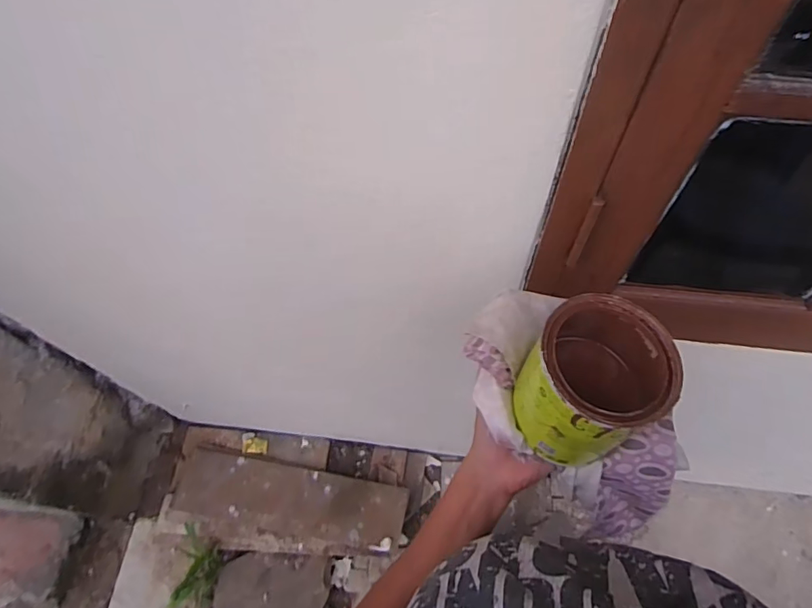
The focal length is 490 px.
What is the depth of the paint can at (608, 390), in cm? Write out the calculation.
Endpoints: (584, 294), (584, 465)
Physical span ≈ 14.2 cm
Span in pixels = 465 - 294 = 171 px
Distance = focal length × physical span / span in pixels = 490 × 14.2 / 171 = 40.7 cm
